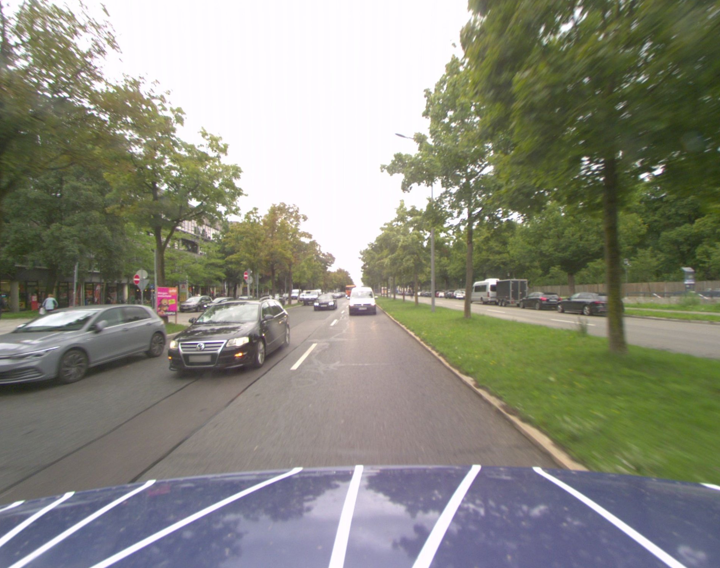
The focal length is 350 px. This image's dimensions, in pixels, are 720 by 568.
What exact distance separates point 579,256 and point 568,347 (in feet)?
98.0

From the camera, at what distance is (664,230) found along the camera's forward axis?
4171 cm

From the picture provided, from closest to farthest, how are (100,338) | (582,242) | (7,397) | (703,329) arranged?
(7,397), (100,338), (703,329), (582,242)

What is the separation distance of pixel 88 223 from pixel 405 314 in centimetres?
2246

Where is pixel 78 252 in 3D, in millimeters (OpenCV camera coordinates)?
(-18334, -2053, 22554)

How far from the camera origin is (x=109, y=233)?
78.6 ft

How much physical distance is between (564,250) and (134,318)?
118ft

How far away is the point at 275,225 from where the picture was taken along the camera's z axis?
105 ft

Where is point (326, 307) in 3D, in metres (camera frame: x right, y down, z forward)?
(-2.92, 2.06, 29.66)

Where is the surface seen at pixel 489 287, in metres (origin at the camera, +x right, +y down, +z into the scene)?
(13.57, 0.41, 36.64)

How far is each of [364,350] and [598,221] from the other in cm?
608

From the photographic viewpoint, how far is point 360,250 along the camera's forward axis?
54881mm

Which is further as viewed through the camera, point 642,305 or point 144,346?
point 642,305

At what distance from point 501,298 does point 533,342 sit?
26.6 metres

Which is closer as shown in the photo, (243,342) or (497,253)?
(243,342)

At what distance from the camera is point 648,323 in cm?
1574

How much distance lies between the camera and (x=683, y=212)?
41498mm

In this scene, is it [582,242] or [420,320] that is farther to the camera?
[582,242]

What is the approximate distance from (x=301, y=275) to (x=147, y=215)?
33.5 metres

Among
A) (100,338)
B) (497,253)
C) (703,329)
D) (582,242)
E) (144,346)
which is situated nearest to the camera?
(100,338)

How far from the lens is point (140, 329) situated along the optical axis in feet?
28.3

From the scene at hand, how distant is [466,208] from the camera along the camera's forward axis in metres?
13.4

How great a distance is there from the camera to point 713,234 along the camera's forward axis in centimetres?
3566
